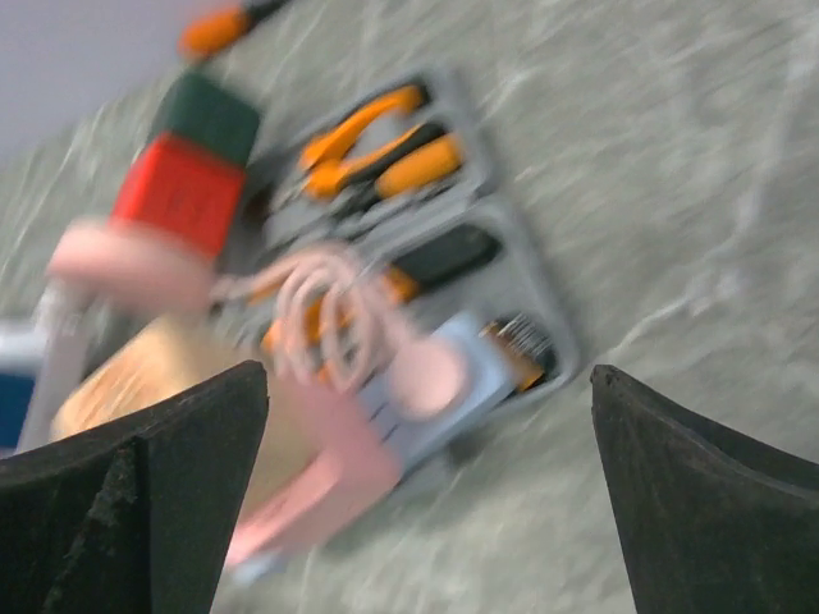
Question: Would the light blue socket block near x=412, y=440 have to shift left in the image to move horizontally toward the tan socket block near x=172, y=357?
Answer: Yes

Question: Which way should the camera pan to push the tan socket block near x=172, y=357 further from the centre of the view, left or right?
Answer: Right

